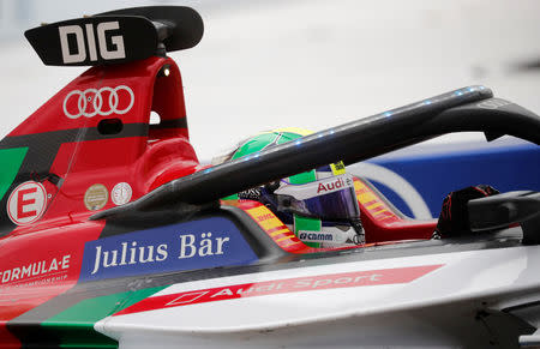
- Between the driver's helmet at [306, 196] and the sponsor sticker at [282, 288], what's closest to the camera?
- the sponsor sticker
- Give an estimate of the overall length of the audi four rings logo at [99, 102]. I need it in meters.
- 0.15m
- Before the grasp: does the circular sponsor decal at [27, 203] fit within a 0.24m grip aperture?
- yes
- how long is the driver's helmet at [306, 196] actually, not in the image
I need it in meters.
- 0.34m
- i need the depth for the audi four rings logo at [99, 102]
I need it in meters.
- 2.12m
